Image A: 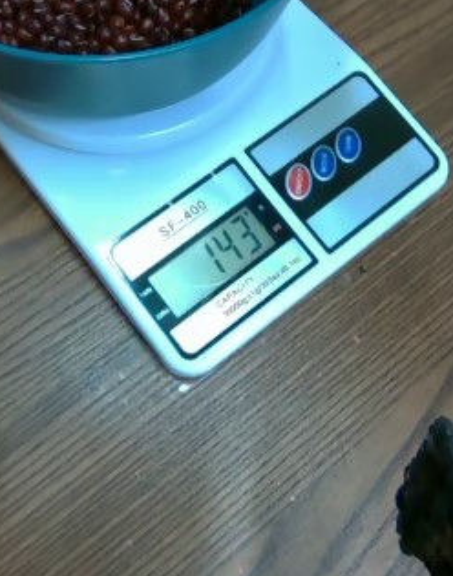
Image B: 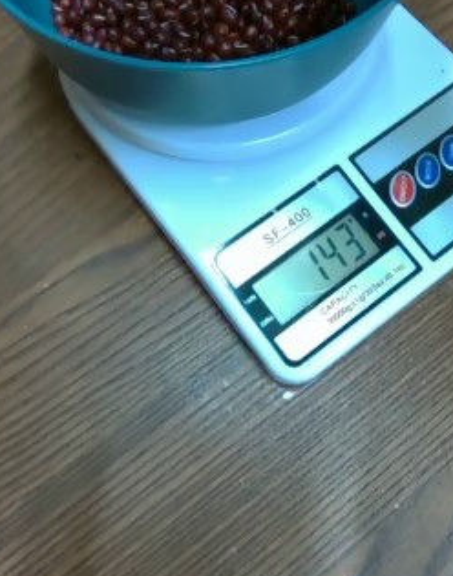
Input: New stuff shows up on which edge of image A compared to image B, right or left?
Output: right
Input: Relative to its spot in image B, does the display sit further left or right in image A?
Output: left
